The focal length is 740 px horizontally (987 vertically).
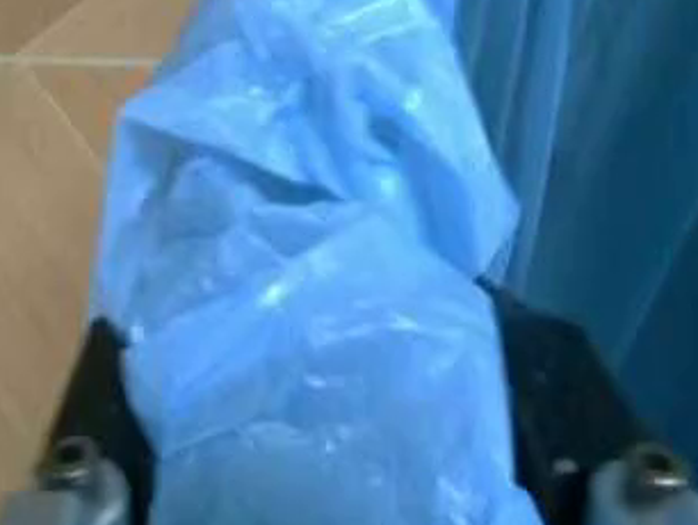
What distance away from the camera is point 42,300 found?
12.91 inches

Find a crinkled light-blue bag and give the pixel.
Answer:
(318,334)

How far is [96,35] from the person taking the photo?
15.52 inches

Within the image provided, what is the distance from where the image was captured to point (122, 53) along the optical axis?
1.280 ft

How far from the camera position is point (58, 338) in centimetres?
32.1

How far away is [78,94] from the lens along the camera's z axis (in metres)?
0.377
